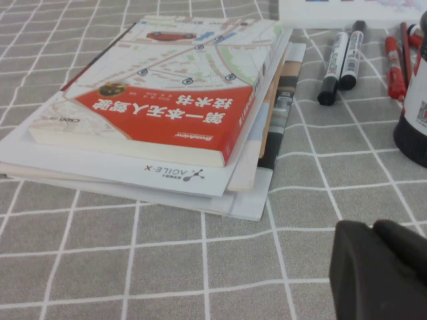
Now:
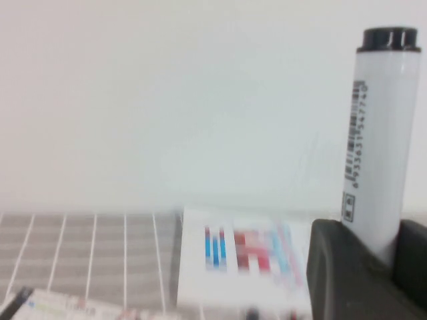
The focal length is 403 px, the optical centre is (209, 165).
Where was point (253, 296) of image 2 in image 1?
[359, 14]
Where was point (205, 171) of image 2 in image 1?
out of view
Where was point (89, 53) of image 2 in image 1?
out of view
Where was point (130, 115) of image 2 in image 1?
out of view
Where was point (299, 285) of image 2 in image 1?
[409, 7]
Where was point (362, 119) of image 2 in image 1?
out of view
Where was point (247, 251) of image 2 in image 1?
out of view
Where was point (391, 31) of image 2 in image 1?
out of view
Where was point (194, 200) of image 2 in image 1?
out of view
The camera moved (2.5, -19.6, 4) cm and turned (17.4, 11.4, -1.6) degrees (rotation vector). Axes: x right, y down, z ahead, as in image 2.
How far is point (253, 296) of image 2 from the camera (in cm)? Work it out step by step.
In image 1: (359, 14)
Lens distortion: small
Without the rotation = (359, 14) rotated by (-17.4, -11.4, 1.6) degrees = (268, 150)
Shift in y = 150 - 296 = -146 px
Pixels from centre = 150 - 165 = -15 px
Depth = (focal length * move down - pixels from centre * move ahead) / shift = (403 * (-19.6) - (-15) * 4) / (-146) = (-7898.8 - (-60)) / (-146) = -7838.8 / (-146) = 53.7 cm
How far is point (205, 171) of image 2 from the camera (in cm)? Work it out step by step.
In image 1: out of view, so can't triangulate
Depth by eye ≈ 69.8 cm
